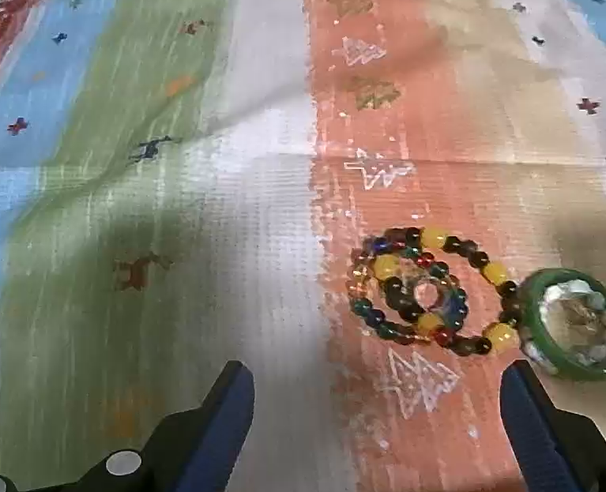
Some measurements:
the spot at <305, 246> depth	10.6 inches
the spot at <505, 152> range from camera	12.4 inches
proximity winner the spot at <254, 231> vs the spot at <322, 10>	the spot at <254, 231>
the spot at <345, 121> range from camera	12.6 inches
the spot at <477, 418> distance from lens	8.5 inches
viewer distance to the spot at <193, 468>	3.1 inches
